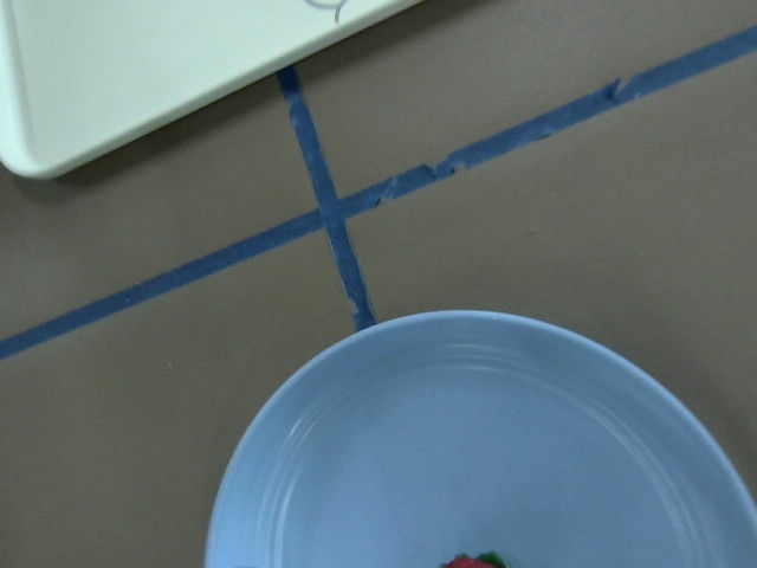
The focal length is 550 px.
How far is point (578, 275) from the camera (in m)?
0.22
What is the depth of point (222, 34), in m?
0.28
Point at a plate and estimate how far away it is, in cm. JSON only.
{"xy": [473, 450], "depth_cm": 21.6}
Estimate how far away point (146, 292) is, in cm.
27.0
